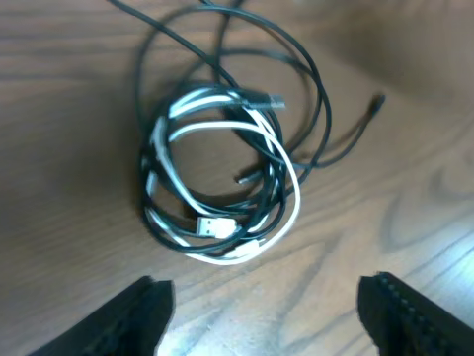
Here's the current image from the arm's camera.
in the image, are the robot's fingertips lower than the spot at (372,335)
No.
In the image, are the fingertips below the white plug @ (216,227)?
Yes.
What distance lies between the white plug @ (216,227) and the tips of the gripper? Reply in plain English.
Measured from the fingertips, the white plug @ (216,227) is 13.2 cm away.
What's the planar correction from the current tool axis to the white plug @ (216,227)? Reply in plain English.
The in-plane displacement from the gripper axis to the white plug @ (216,227) amounts to 3.2 cm left and 5.7 cm down.
